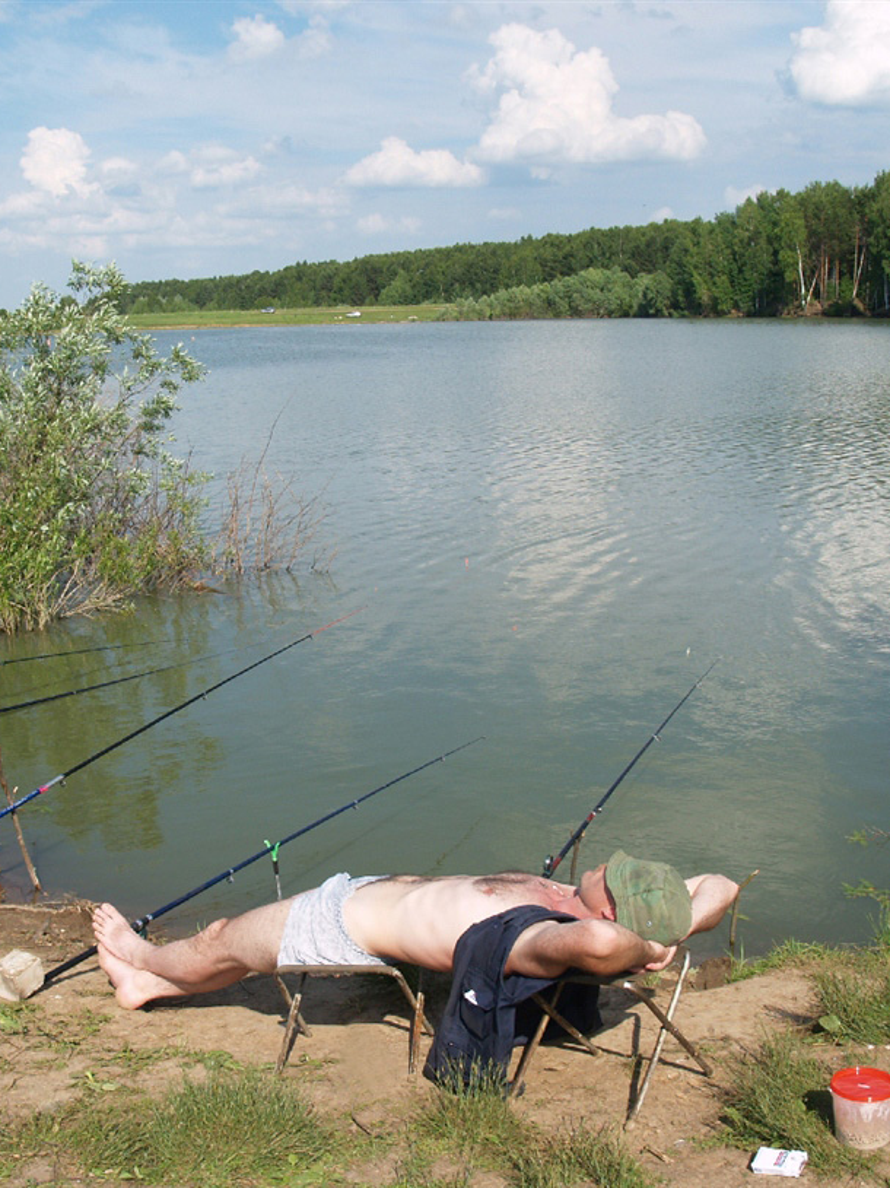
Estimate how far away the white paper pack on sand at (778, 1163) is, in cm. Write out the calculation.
Edge pixels: (752, 1159), (804, 1165)
Actual size: about 16.3 cm
Apparent size = sqrt((804 - 752)^2 + (1165 - 1159)^2) = 52 px
Focal length: about 1240 px
Distance from the camera = focal length * actual size / apparent size = 1240 * 16.3 / 52 = 388.7 cm
